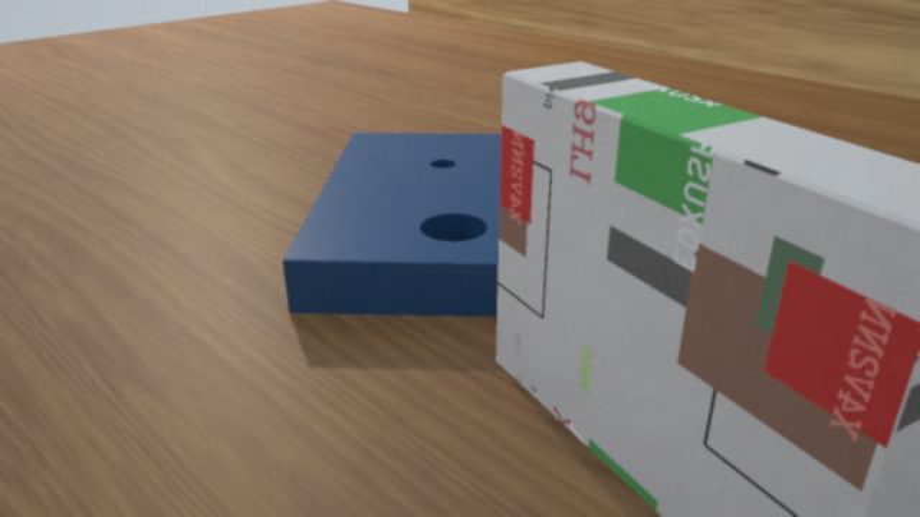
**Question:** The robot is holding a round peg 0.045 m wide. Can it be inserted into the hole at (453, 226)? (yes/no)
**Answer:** No.

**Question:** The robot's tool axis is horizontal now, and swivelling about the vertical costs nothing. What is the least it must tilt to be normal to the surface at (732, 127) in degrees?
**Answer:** 90

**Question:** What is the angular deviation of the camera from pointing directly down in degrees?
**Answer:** 63

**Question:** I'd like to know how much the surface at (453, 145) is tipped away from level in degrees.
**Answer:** 0

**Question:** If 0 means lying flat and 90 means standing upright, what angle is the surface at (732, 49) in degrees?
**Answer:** 90

